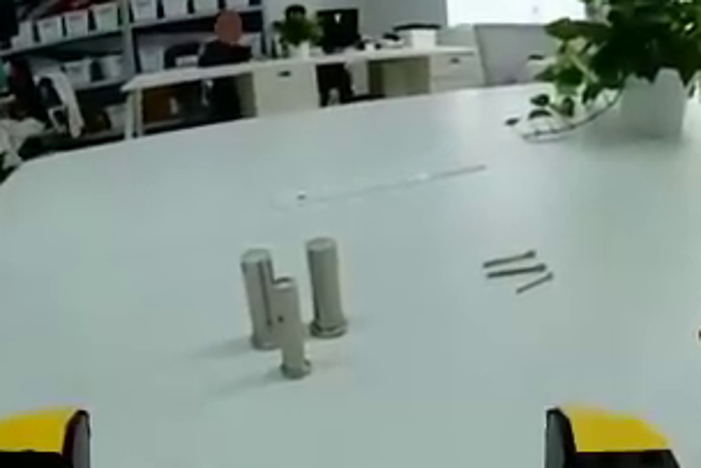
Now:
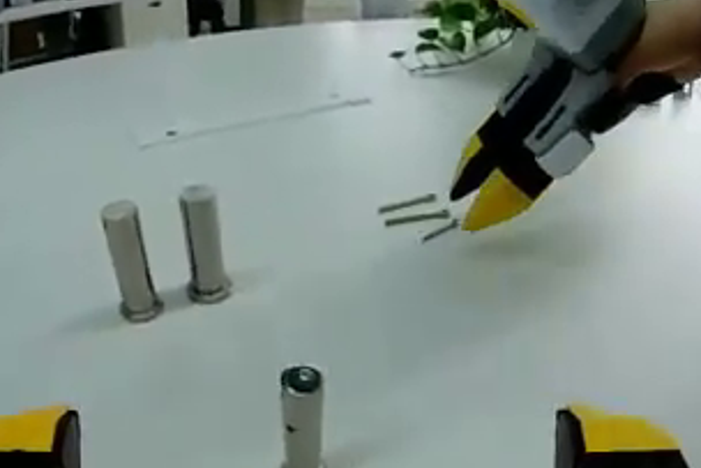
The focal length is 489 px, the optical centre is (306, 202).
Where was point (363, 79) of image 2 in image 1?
[481, 146]
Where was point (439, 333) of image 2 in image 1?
[528, 370]
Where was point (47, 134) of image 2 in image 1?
[186, 194]
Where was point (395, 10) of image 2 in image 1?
[516, 76]
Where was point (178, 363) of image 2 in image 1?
[297, 386]
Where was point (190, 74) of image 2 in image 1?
[322, 143]
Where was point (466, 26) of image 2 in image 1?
[577, 90]
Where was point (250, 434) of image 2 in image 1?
[351, 444]
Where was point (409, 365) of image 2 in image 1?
[498, 396]
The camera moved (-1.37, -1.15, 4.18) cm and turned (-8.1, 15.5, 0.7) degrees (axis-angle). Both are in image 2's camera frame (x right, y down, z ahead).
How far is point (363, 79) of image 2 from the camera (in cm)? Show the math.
Same point in image 1: (481, 146)
Lens distortion: too large to triangulate
Depth ≈ 71.0 cm
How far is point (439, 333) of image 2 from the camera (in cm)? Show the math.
Same point in image 1: (528, 370)
Lens distortion: too large to triangulate
Depth ≈ 24.8 cm
